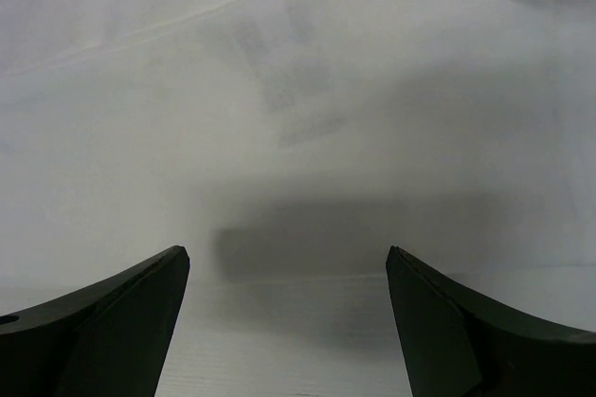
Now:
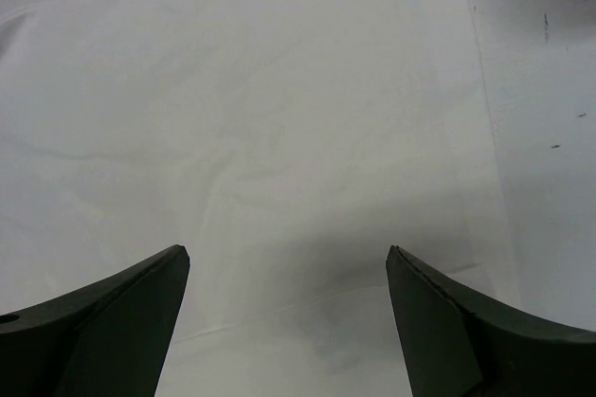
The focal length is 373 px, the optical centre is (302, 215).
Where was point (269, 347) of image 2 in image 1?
[203, 341]
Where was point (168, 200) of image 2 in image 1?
[49, 132]
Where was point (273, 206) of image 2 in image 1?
[206, 158]
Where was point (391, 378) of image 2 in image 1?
[358, 395]
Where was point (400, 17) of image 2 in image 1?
out of view
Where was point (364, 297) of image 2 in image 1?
[333, 300]
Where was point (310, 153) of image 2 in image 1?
[266, 77]
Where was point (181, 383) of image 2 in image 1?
hidden
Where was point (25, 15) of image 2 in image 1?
out of view
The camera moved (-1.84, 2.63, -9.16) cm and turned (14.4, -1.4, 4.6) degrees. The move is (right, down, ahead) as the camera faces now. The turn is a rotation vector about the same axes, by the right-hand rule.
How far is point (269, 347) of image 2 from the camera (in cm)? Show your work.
Same point in image 1: (203, 341)
Lens distortion: small
With the camera's turn undone = (203, 341) rotated by (-14.4, 1.4, -4.6) degrees = (216, 465)
Disparity in y = 465 - 347 = 118 px
Pixels from centre = 465 - 215 = 250 px
Depth = (focal length · move down - pixels from centre · move ahead) / disparity = (373 · 2.63 - 250 · (-9.16)) / 118 = (980.99 - (-2290)) / 118 = 3270.99 / 118 = 27.7 cm
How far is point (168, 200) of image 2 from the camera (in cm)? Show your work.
Same point in image 1: (49, 132)
Lens distortion: small
With the camera's turn undone = (49, 132) rotated by (-14.4, 1.4, -4.6) degrees = (64, 247)
Disparity in x = 64 - 168 = -104 px
Pixels from centre = 64 - 302 = -238 px
Depth = (focal length · move right - pixels from centre · move ahead) / disparity = (373 · (-1.84) - (-238) · (-9.16)) / (-104) = (-686.32 - 2180.08) / (-104) = -2866.4 / (-104) = 27.6 cm
